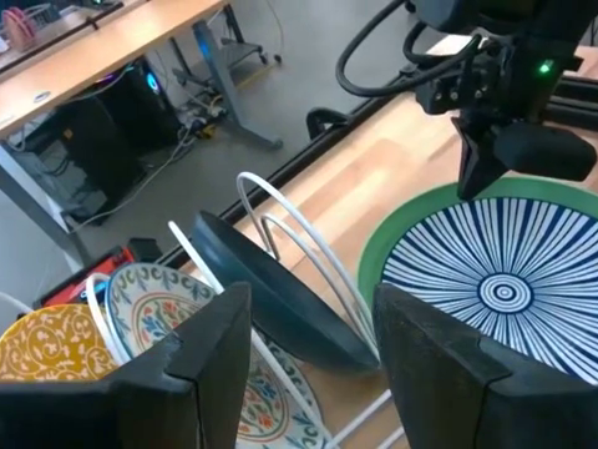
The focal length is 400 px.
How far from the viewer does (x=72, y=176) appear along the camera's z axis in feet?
6.851

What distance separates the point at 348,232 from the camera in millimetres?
490

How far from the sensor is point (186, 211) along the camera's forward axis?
206.8cm

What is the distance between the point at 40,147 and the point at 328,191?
1.922m

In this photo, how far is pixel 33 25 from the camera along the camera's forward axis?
212.6 cm

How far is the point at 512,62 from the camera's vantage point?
12.70 inches

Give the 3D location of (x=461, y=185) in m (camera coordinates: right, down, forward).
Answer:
(0.158, -0.038, 0.403)

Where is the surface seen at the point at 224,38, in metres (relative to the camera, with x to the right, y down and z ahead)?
(-0.604, -1.505, 3.234)

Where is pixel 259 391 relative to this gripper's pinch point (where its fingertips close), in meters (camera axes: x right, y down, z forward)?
(-0.035, 0.112, 0.207)

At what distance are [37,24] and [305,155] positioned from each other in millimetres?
2374

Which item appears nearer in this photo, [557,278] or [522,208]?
[557,278]

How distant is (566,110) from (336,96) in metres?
2.014

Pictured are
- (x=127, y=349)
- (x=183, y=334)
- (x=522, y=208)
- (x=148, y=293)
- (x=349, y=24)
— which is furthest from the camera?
(x=349, y=24)

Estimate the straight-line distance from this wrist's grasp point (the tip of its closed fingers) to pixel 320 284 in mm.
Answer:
340

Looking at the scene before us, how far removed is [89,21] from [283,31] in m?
1.692

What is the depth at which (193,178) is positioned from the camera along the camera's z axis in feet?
7.386

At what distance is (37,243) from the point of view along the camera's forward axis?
7.337ft

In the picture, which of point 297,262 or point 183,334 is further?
point 297,262

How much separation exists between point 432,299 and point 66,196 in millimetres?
2268

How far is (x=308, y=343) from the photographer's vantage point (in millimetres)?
259

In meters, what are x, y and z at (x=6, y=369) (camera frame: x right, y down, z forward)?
(-0.189, 0.094, 0.247)

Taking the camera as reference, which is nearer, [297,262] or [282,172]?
[297,262]

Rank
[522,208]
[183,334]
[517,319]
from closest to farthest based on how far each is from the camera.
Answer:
[183,334] → [517,319] → [522,208]

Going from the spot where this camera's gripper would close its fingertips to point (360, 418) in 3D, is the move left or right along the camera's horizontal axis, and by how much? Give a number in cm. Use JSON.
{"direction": "right", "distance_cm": 4.7}

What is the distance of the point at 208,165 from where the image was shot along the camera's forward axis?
231.1 cm

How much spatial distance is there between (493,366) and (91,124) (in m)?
2.360

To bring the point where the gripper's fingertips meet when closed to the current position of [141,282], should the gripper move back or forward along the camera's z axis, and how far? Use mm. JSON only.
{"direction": "forward", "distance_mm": 200}
